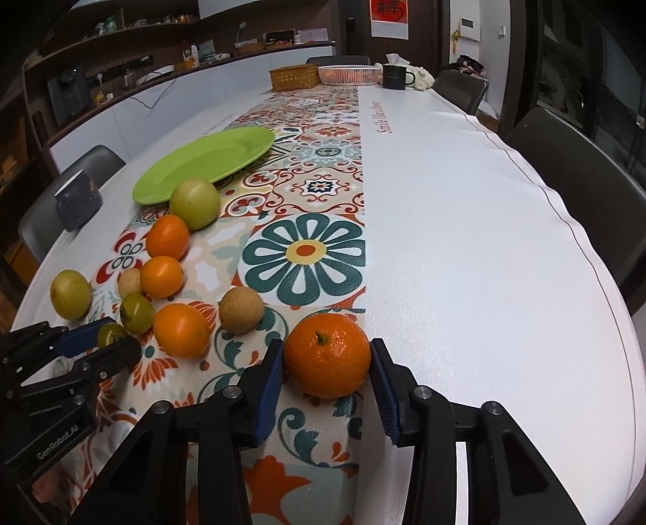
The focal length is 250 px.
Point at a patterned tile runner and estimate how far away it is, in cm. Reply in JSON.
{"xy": [286, 236], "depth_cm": 19.3}
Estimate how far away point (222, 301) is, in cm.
13.3
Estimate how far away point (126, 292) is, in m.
0.146
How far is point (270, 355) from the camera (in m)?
0.099
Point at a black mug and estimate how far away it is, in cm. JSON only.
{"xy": [393, 73], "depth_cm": 62.3}
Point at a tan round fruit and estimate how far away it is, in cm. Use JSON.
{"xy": [241, 305], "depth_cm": 12.9}
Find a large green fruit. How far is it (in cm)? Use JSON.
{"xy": [194, 199], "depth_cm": 18.6}
